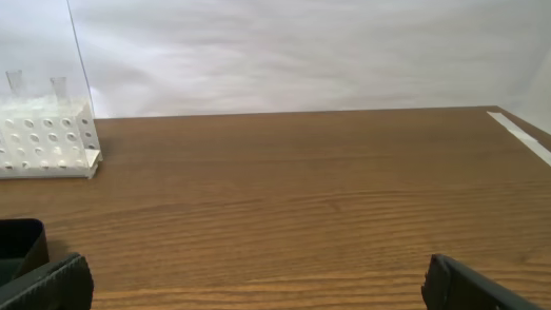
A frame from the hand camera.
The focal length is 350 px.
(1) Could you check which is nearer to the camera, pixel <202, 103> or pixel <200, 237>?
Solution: Pixel <200, 237>
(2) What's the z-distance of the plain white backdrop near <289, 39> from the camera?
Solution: ~576 millimetres
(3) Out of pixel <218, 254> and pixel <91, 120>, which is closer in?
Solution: Pixel <218, 254>
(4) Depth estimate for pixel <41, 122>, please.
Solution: ~388 millimetres
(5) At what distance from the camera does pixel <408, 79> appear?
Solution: ~647 millimetres
